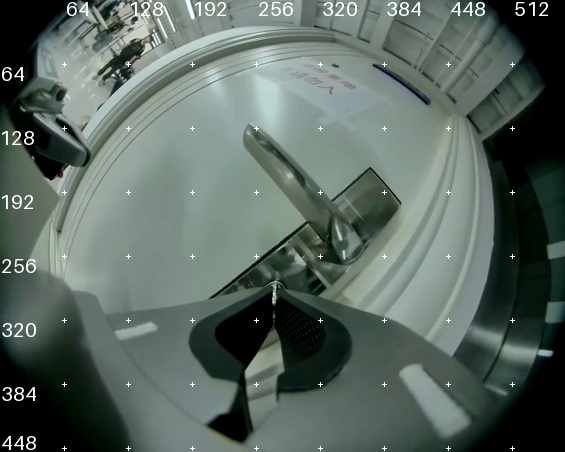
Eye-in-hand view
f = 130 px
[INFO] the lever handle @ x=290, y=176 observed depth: 0.093 meters
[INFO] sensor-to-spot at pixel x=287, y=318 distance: 0.087 meters
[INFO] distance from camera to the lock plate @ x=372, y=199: 0.158 meters
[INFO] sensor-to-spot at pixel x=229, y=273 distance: 0.142 meters
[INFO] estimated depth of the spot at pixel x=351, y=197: 0.159 meters
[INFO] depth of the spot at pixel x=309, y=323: 0.065 meters
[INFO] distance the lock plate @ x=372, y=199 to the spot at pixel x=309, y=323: 0.167 meters
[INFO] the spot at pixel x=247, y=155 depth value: 0.176 meters
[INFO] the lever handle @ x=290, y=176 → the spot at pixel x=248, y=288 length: 0.120 meters
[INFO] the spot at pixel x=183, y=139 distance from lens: 0.189 meters
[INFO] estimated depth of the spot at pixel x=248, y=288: 0.134 meters
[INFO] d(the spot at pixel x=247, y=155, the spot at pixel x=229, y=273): 0.157 meters
